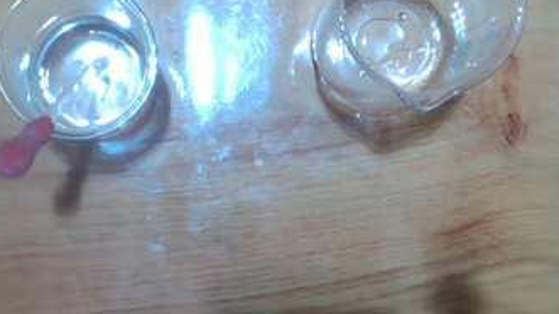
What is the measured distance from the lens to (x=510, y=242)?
0.438m

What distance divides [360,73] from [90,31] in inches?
5.88

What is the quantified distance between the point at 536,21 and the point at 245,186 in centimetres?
18.3

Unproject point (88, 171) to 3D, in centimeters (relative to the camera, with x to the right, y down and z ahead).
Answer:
(-10.6, 0.8, 41.7)

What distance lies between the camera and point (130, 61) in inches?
16.28

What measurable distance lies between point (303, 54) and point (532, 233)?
6.37 inches

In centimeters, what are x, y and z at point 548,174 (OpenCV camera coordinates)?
(14.8, 1.0, 44.0)

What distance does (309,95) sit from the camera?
16.86 inches

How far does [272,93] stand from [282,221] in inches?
2.82

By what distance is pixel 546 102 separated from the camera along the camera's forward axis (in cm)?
44.0

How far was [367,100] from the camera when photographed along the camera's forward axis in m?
0.429

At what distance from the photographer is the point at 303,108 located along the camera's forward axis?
1.404 feet

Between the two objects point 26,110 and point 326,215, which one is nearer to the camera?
point 26,110

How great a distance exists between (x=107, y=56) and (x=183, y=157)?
0.069 m

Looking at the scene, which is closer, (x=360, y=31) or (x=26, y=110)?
(x=26, y=110)

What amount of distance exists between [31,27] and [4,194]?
0.305 ft

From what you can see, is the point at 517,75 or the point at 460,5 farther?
the point at 517,75

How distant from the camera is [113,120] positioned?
0.407 m

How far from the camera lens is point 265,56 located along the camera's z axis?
42.6cm

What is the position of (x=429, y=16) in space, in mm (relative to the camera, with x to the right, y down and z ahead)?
(82, -77, 433)

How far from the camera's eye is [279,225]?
1.398 feet
